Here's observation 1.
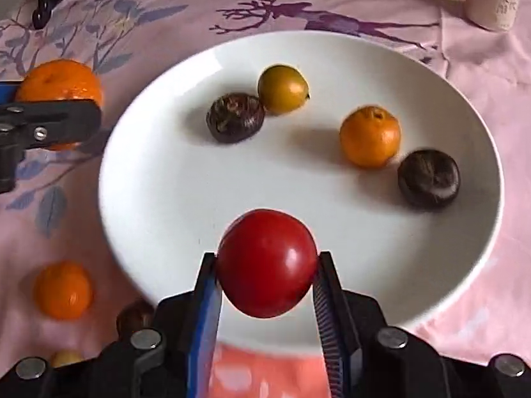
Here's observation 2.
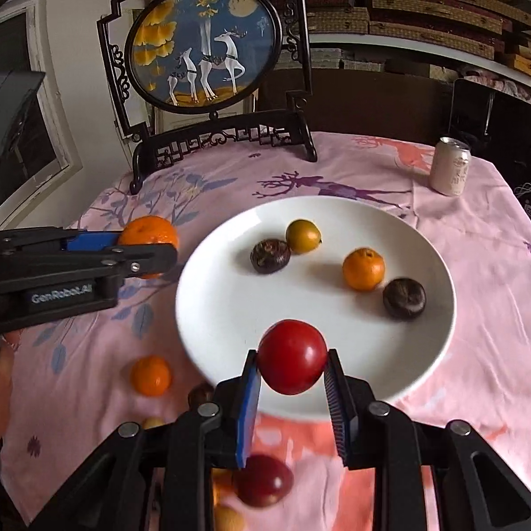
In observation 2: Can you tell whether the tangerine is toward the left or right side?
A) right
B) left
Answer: A) right
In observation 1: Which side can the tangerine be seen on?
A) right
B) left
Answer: A) right
